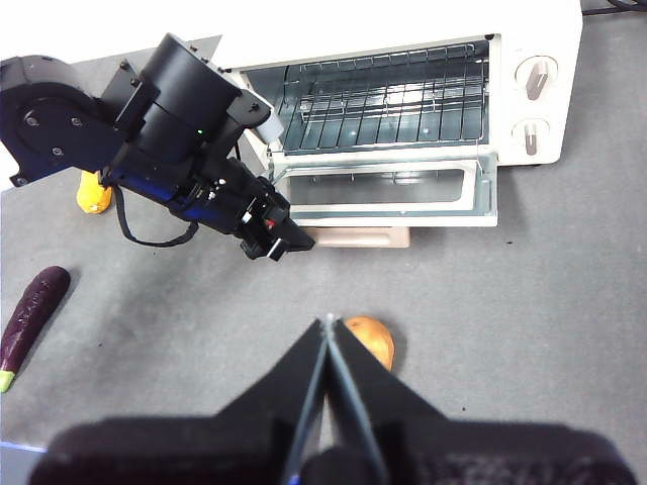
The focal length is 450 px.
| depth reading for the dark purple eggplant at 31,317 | 593 mm |
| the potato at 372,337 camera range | 433 mm |
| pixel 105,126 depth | 319 mm |
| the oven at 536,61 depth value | 411 mm |
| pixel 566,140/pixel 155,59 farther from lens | Pixel 566,140 |
